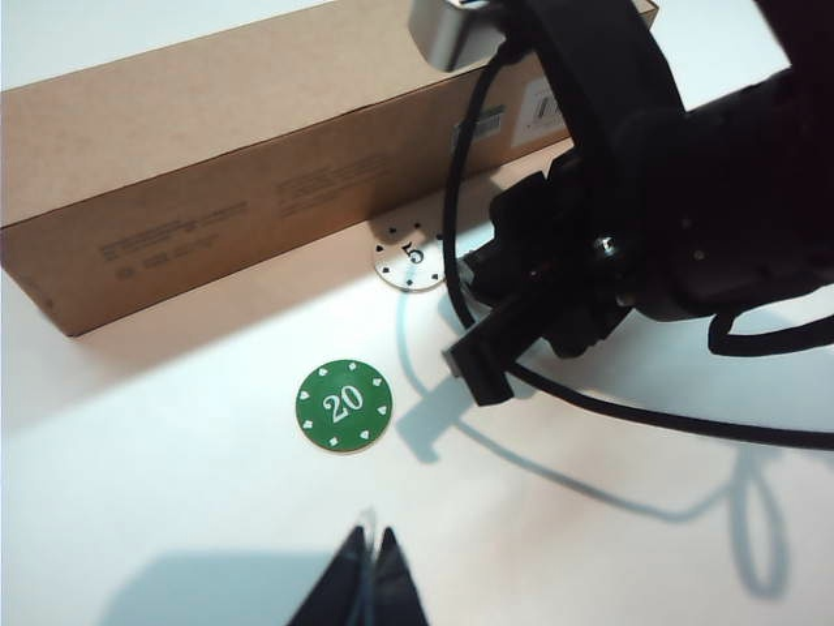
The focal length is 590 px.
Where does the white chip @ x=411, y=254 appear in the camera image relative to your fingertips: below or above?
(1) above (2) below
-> 1
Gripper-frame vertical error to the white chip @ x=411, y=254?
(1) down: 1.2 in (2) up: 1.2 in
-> 1
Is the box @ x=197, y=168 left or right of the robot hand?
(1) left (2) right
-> 1
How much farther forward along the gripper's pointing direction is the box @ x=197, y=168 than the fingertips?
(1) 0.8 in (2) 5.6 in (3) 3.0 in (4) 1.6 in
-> 2
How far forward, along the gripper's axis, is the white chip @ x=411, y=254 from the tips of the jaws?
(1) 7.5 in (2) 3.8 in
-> 1
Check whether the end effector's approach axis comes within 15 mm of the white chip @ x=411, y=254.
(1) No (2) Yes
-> 1
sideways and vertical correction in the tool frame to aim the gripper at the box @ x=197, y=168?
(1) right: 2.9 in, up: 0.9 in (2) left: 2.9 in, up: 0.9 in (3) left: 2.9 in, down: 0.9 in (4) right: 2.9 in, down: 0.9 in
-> 2
